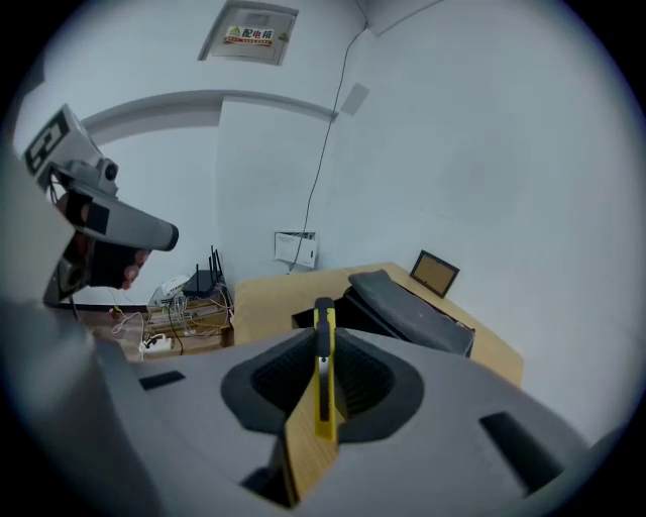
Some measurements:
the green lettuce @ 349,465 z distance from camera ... not found
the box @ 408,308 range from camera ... 25 cm
